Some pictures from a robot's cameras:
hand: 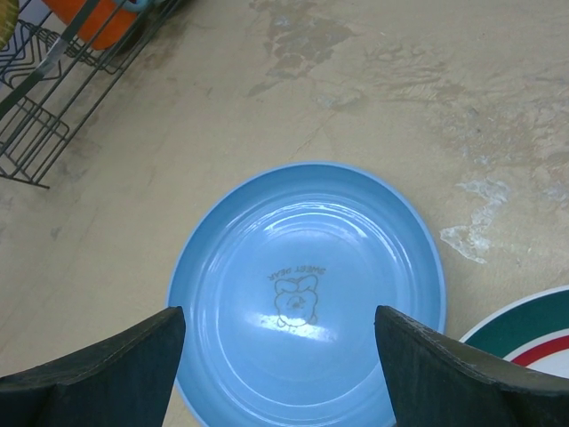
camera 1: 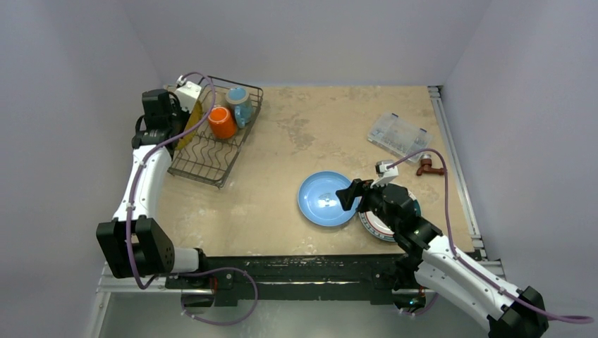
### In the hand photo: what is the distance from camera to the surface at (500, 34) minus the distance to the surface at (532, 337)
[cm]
That's about 11.0 cm.

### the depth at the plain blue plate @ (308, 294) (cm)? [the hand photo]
Estimated at 27.5 cm.

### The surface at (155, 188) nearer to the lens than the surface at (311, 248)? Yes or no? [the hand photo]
no

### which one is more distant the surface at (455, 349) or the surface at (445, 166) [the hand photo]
The surface at (445, 166), it's more distant.

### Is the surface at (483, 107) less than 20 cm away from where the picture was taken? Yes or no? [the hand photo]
no

